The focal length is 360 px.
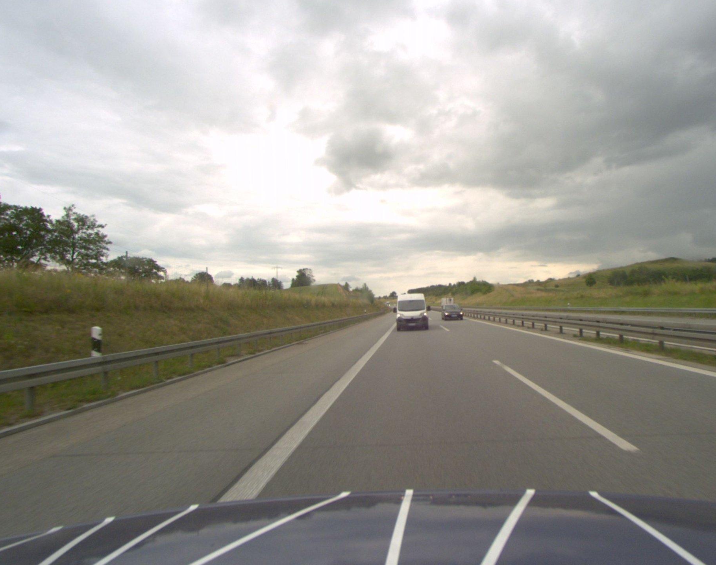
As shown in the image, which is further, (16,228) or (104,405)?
(16,228)

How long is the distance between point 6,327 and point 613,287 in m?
51.0

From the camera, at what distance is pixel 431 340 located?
1610 cm

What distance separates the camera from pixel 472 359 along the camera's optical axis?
10196 mm

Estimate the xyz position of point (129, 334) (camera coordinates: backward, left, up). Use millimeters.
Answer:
(-11433, 6464, -1552)

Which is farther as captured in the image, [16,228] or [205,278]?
[16,228]

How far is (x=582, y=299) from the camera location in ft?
147

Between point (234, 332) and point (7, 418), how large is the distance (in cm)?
988

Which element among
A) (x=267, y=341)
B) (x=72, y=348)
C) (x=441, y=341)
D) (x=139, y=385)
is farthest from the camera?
(x=267, y=341)

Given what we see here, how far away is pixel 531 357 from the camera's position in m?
9.69

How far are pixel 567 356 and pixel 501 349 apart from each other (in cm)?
259

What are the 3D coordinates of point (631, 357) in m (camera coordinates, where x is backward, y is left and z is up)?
(-8.76, -7.58, -2.06)

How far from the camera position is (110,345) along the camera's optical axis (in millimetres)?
10262

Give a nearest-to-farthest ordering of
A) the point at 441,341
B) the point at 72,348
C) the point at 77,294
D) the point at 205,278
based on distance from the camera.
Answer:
the point at 72,348 < the point at 77,294 < the point at 441,341 < the point at 205,278

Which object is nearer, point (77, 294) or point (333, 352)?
point (77, 294)

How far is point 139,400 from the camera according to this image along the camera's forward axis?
779 centimetres

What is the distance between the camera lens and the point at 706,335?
24.3 feet

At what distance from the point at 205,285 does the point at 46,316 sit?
30.4 feet

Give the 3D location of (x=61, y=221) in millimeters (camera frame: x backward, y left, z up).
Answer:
(-43509, 30496, 6079)

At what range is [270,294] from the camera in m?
25.9

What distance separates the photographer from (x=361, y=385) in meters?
7.59

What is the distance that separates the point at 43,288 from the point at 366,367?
29.3 ft

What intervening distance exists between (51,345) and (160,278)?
26.9ft
